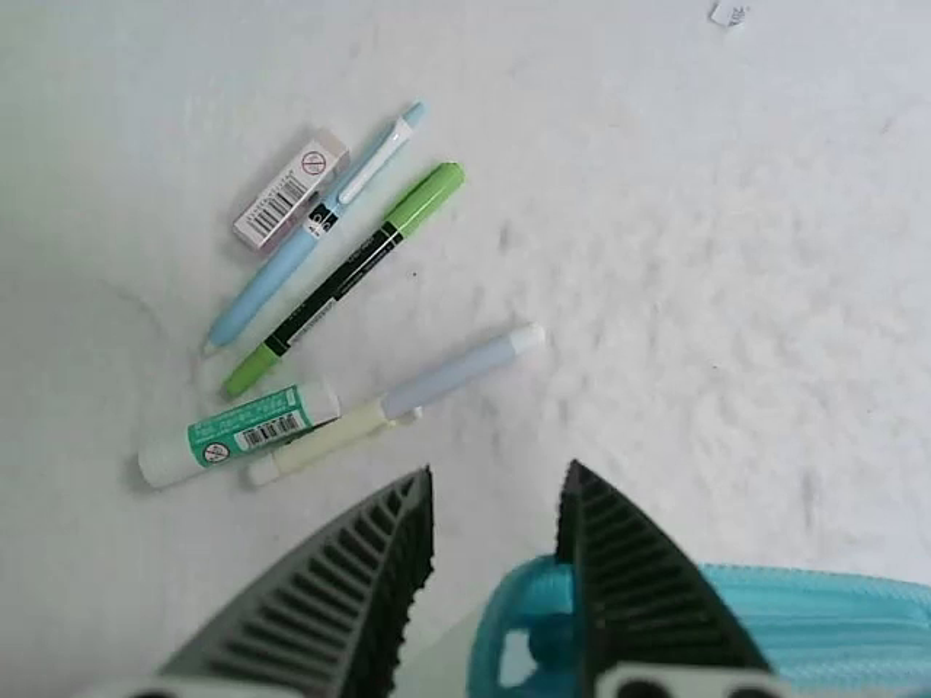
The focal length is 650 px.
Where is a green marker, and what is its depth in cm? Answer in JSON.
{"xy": [351, 278], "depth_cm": 28.9}
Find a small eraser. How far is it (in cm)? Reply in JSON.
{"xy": [293, 194], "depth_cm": 28.4}
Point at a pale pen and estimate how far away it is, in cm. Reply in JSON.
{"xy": [400, 400], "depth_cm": 29.1}
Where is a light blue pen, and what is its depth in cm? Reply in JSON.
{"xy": [313, 224], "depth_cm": 28.9}
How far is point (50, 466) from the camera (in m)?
0.281
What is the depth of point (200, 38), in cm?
29.7
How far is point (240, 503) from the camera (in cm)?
28.6
